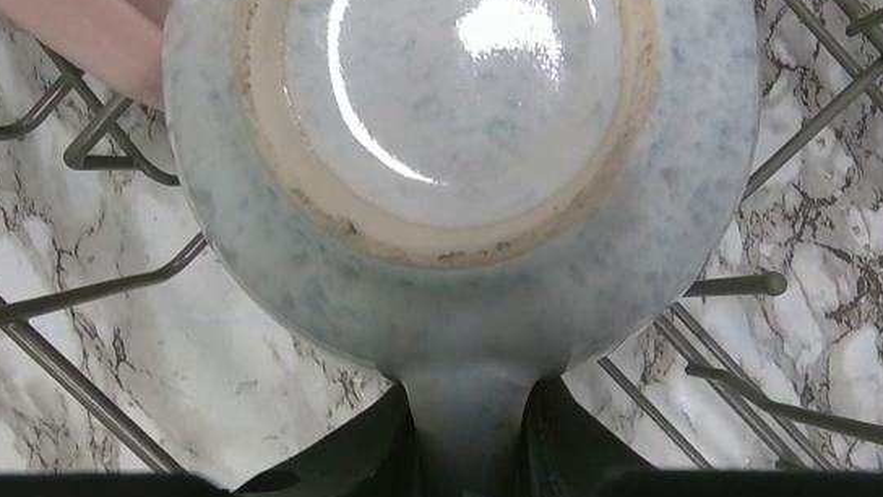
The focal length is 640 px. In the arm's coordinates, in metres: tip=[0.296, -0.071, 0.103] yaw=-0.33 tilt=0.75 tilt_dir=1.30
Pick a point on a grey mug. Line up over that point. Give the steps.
Grey mug: pixel (460, 98)
Going straight down, the gripper lands at: (483, 362)
Gap right in the image ≈ 0.002 m
Gap up in the image ≈ 0.053 m
Image right, in the arm's axes = (cos(yaw), sin(yaw)) = (cos(-0.33), sin(-0.33)) = (0.946, -0.324)
Image up, in the arm's axes = (-sin(yaw), cos(yaw)) = (0.324, 0.946)
Move = gap right · image right + gap up · image up = 0.002 · (0.946, -0.324) + 0.053 · (0.324, 0.946) = (0.019, 0.049) m
Goal = tip + move = (0.296, -0.071) + (0.019, 0.049) = (0.315, -0.022) m
Length of the move = √(0.019² + 0.049²) = 0.053 m
Lined up already (within 0.02 m)? 0.053 ≥ 0.02, so no
